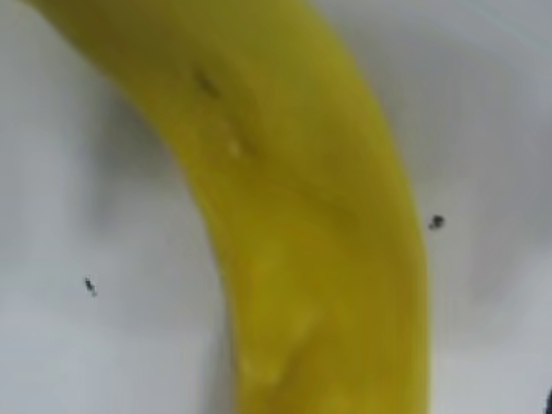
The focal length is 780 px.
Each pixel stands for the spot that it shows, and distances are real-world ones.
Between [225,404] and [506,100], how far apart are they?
0.285ft

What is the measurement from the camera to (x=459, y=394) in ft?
0.553

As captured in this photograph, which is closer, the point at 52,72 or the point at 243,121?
the point at 243,121

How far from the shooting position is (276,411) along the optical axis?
140 millimetres

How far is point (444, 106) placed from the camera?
16.4 centimetres

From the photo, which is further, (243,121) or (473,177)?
(473,177)

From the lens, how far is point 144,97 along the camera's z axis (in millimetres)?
138

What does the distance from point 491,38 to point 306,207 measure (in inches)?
2.28

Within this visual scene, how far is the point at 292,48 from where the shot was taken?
0.452ft

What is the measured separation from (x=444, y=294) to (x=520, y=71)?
49 mm

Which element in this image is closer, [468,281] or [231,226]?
[231,226]

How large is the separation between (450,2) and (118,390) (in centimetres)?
10.6

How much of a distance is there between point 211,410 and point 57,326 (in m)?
0.037

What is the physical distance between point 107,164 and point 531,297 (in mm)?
93

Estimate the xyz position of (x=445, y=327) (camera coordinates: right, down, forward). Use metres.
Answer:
(0.036, 0.026, 0.167)

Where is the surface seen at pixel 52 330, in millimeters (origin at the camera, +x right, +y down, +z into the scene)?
(-47, 26, 165)

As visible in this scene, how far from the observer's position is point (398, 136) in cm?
16.4

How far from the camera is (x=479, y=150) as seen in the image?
0.540 ft

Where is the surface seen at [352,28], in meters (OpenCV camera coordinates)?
(0.016, -0.036, 0.162)

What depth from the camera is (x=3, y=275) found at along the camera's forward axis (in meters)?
0.163

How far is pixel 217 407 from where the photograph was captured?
0.548 feet
